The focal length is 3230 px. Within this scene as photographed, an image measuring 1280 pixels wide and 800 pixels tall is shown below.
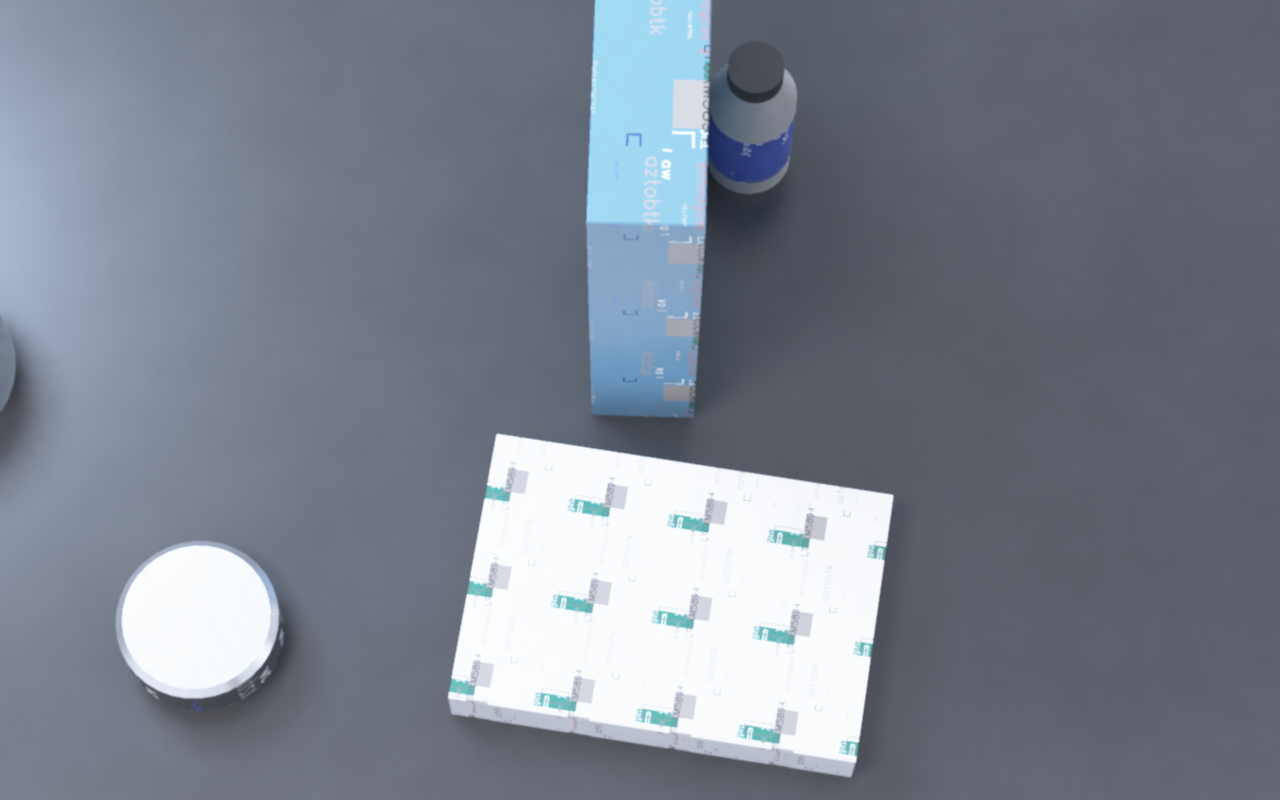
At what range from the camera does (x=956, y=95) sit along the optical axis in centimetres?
181.7

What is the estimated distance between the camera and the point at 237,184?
5.896ft

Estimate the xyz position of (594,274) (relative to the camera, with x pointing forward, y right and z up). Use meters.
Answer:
(1.556, -0.022, 0.061)

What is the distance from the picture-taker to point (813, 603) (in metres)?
1.682

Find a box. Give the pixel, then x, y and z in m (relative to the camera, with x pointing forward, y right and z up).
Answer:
[647,203], at (1.498, 0.003, 0.091)

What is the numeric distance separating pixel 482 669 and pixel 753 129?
12.63 inches

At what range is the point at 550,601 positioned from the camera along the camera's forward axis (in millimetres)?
1681

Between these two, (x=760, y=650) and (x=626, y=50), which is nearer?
(x=626, y=50)

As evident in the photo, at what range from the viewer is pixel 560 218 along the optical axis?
179.1 centimetres

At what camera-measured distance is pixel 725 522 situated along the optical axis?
1696 mm

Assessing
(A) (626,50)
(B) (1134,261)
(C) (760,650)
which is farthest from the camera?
(B) (1134,261)

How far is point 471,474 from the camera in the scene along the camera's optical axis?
1742mm

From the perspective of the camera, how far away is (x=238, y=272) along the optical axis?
1780 millimetres

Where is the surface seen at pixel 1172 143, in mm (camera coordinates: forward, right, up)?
(1808, 298, 144)

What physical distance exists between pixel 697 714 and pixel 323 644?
0.206 m

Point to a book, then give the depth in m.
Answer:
(672, 605), 1.681 m

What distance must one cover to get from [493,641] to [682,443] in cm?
16.0

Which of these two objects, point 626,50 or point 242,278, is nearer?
point 626,50

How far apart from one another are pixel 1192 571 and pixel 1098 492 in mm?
65
